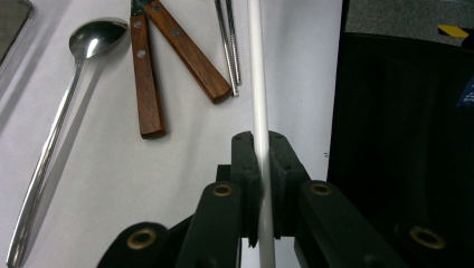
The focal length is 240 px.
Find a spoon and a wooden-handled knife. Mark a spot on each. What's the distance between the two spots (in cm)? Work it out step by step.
Spoon: at (100, 34), depth ≈ 17.7 cm
Wooden-handled knife: at (212, 83), depth ≈ 15.9 cm
Gap across the image ≈ 9.4 cm
Depth gap = 17.7 - 15.9 = 1.8 cm
Total distance = √(gap across the image² + depth gap²) = √(9.4² + 1.8²) = 9.6 cm
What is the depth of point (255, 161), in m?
0.09
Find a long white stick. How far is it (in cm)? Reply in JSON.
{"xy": [257, 68], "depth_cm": 10.3}
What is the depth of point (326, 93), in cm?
16.7
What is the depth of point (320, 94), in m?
0.17
